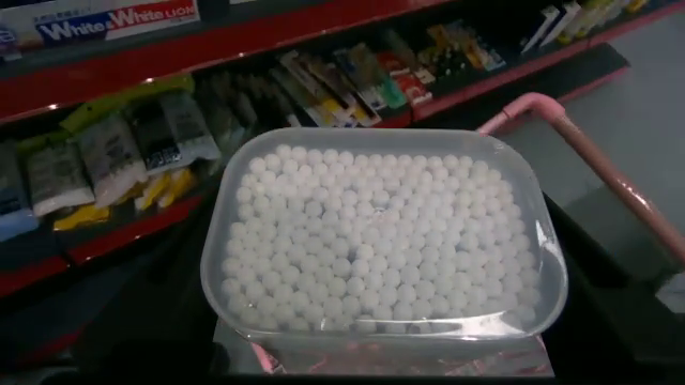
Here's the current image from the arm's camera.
**Question:** What's the range from the camera to the spot at pixel 48,228, in inches?
**Answer:** 26.9

**Question:** Check whether the distance from the camera to the spot at pixel 195,156 is below 50 in.
**Answer:** yes

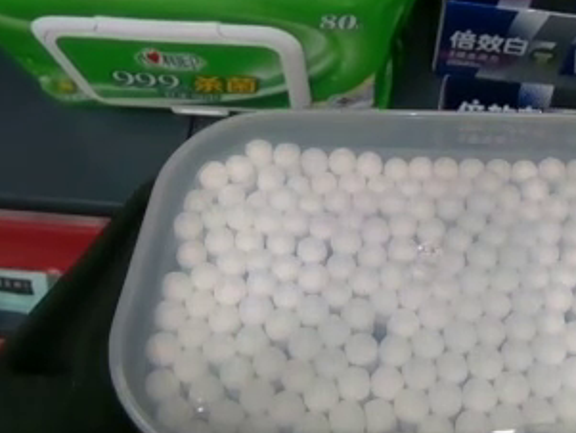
**Question:** What's the range from the camera to the spot at pixel 521,2, in inches?
**Answer:** 11.4

**Question:** Check whether the distance from the camera to the spot at pixel 163,52 is below 17 in.
**Answer:** yes

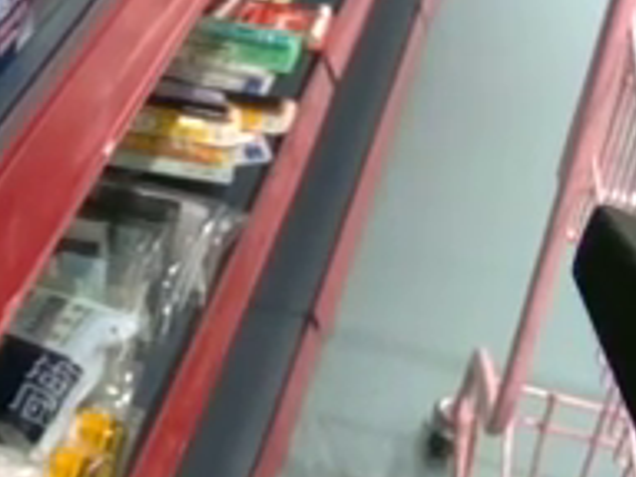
**Question:** What's the range from the camera to the spot at pixel 283,41, in inches?
**Answer:** 46.3

**Question:** Check whether the distance from the camera to the spot at pixel 352,250 is below 30 in.
**Answer:** no

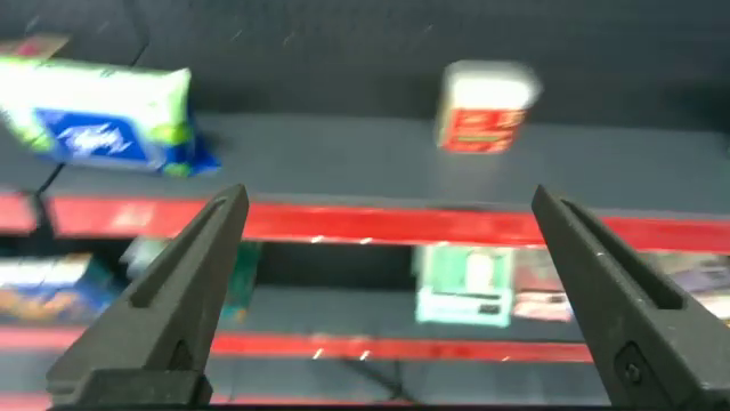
**Question:** What's the range from the camera to the spot at pixel 149,39, in inches?
**Answer:** 21.7

**Question:** Check whether the distance from the camera to the spot at pixel 199,138 is below 20 in.
**Answer:** yes

